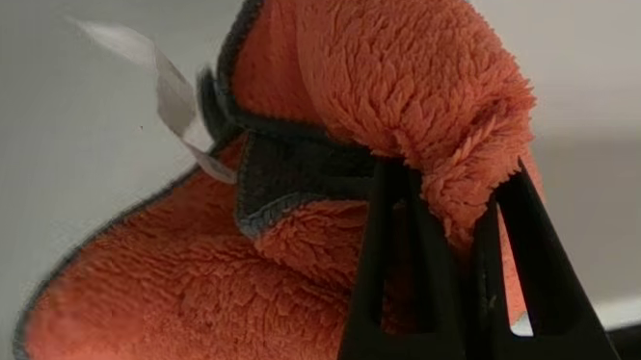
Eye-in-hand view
[INFO] the point at (89, 150) depth estimate: 28.6 cm
[INFO] measured depth of the point at (199, 327): 14.1 cm
[INFO] camera range to the point at (141, 317): 14.6 cm
[INFO] closest to lens, the point at (227, 357) or the point at (118, 16): the point at (227, 357)
[INFO] the point at (195, 240) depth: 15.2 cm
[INFO] depth of the point at (567, 194): 33.0 cm
